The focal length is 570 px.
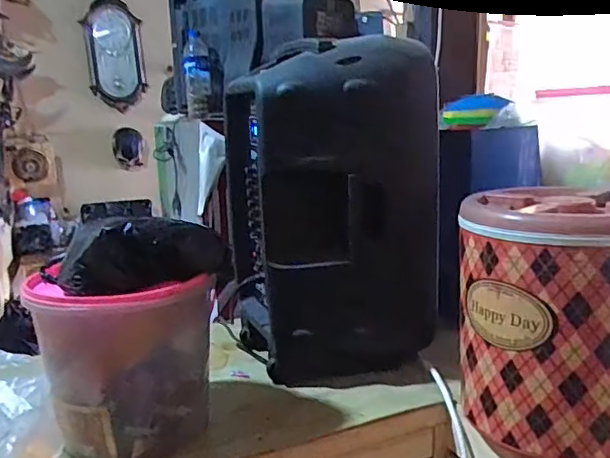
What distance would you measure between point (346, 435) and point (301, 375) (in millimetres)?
150

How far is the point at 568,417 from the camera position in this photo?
0.68 meters

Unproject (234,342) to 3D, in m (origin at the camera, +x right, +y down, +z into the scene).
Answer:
(-0.146, 0.236, 1.175)

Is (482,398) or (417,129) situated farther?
(417,129)

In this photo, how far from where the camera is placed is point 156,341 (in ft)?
2.62

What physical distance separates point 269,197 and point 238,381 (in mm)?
350

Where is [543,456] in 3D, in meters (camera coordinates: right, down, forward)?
(0.299, 0.285, 0.709)

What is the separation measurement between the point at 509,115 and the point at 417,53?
0.38m

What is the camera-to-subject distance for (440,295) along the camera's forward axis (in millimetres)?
991

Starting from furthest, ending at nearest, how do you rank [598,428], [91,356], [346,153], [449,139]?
1. [449,139]
2. [346,153]
3. [91,356]
4. [598,428]

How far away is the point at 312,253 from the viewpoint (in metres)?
0.91

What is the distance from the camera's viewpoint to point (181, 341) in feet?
2.65

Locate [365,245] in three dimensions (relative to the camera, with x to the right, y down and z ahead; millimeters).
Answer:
(98, 27, 921)

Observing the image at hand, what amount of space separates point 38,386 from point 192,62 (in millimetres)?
1072

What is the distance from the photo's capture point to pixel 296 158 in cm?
88.4

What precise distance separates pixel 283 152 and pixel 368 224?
18.1cm

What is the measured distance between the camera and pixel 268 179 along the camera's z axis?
35.08 inches

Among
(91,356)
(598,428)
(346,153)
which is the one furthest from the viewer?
(346,153)

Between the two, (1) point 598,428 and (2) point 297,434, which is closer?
(1) point 598,428

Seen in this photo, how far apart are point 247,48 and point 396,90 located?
86.1cm

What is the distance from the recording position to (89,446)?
0.73m

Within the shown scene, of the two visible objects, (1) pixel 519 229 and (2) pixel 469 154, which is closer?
(1) pixel 519 229

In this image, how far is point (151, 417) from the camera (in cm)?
76.6
